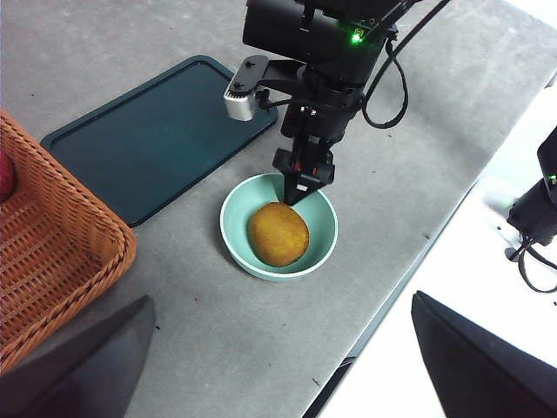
Are you pointing at the fruit at pixel (x=277, y=233) closely enough that the miss is under 4 cm? Answer yes or no.
No
How far ahead, along the approach direction, is the fruit at pixel (x=277, y=233) from the gripper fingers?
26.8 cm
